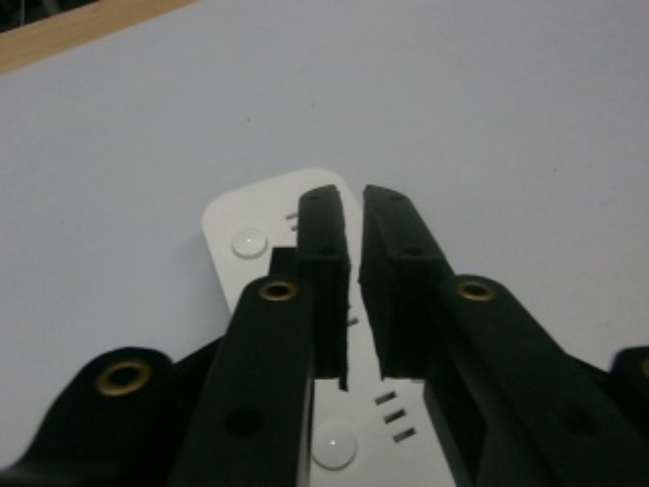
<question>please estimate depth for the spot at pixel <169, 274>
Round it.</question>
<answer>About 21 centimeters from the camera.</answer>
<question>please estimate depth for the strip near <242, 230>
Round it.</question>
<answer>About 19 centimeters from the camera.</answer>
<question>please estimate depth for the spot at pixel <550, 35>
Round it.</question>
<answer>About 32 centimeters from the camera.</answer>
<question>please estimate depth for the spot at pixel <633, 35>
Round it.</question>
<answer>About 32 centimeters from the camera.</answer>
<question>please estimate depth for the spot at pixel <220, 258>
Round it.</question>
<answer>About 18 centimeters from the camera.</answer>
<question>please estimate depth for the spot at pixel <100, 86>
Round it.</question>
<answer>About 30 centimeters from the camera.</answer>
